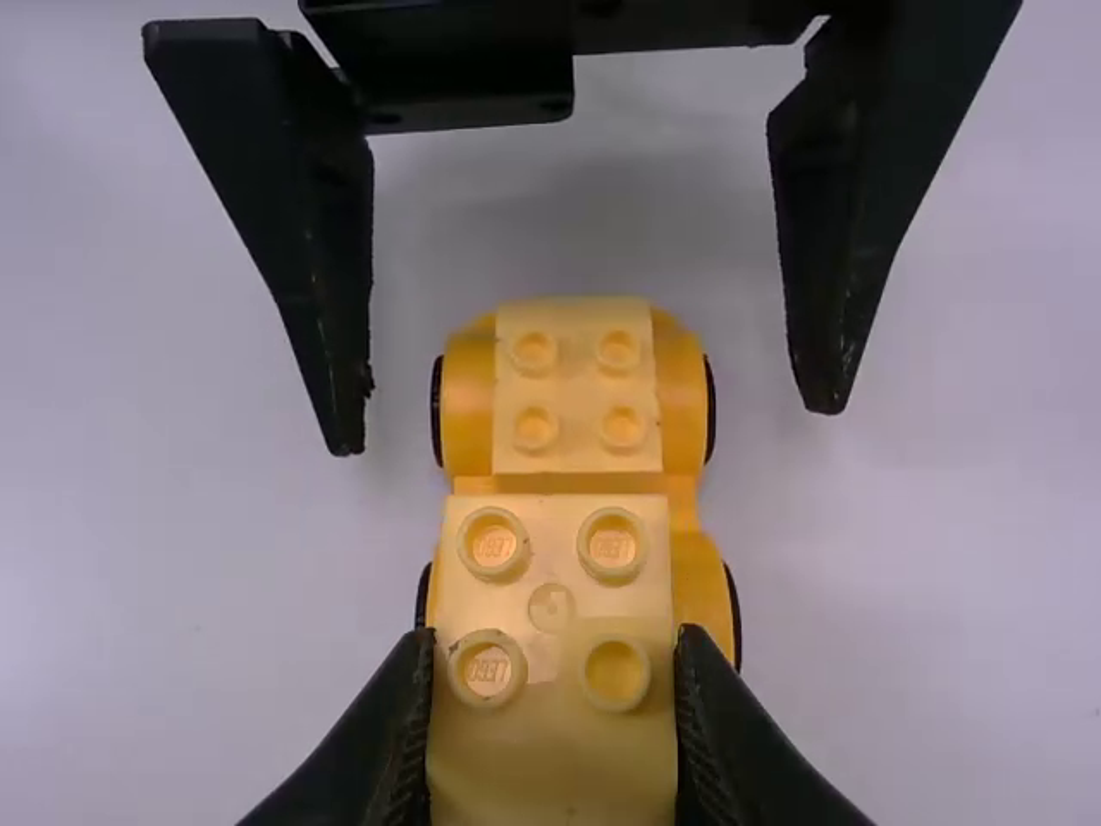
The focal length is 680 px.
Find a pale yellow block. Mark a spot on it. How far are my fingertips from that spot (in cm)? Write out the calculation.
Where the fingertips would meet: pixel (557, 668), depth ~ 9.5 cm
Pale yellow block: pixel (575, 394), depth ~ 12.9 cm
Forward = object depth - fingertip depth = 12.9 - 9.5 = 3.4 cm
Right of the fingertips ~ 0.4 cm
Down from the fingertips ~ -4.0 cm
Straight-line distance = sqrt(forward**2 + right**2 + down**2) = sqrt(3.4**2 + 0.4**2 + (-4.0)**2) = 5.3 cm
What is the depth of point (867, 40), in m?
0.113
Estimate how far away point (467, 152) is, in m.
0.207
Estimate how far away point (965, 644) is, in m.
0.147
